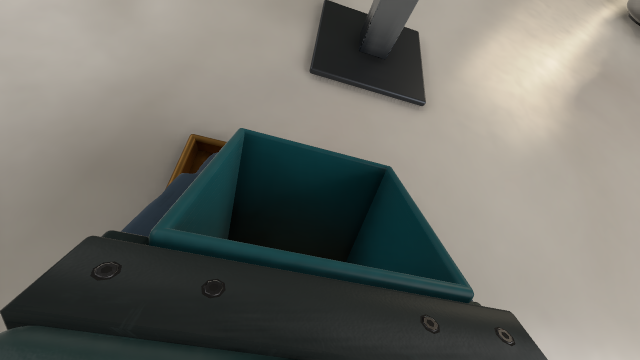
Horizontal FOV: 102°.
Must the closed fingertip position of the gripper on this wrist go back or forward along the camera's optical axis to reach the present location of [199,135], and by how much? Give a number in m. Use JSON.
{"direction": "forward", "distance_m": 0.048}

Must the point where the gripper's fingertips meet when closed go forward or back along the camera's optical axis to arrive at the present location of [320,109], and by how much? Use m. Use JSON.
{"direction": "forward", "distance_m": 0.114}

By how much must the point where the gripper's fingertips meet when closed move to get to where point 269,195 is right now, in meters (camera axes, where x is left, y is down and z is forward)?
(0.023, 0.004, 0.000)

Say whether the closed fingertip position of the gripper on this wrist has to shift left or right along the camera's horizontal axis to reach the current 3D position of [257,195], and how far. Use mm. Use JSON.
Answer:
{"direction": "left", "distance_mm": 30}

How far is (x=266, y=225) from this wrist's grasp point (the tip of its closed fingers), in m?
0.04

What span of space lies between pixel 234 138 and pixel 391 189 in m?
0.08

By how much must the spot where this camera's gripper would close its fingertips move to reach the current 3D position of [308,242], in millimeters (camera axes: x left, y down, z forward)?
(1, 35, 18)

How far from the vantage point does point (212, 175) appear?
0.09 metres

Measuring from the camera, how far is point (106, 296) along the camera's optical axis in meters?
0.05

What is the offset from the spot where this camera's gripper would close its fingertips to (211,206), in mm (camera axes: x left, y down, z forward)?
(35, 5, -52)

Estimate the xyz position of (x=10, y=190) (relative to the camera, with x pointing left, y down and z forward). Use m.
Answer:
(0.201, 0.007, 0.169)

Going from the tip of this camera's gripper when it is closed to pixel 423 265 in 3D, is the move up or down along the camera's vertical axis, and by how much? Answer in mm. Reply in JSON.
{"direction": "down", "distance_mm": 26}

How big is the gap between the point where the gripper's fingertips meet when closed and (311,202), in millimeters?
9

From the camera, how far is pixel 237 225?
162 millimetres

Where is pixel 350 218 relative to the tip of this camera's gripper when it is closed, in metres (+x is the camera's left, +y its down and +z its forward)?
(-0.026, 0.019, 0.010)

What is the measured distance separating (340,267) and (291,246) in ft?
0.36

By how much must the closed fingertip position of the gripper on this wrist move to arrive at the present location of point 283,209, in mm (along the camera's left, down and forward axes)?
(15, 12, 5)

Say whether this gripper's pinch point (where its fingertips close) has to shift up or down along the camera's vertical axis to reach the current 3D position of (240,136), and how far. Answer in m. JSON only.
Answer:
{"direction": "up", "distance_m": 0.027}

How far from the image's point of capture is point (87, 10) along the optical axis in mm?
249

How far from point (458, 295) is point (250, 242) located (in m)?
0.13
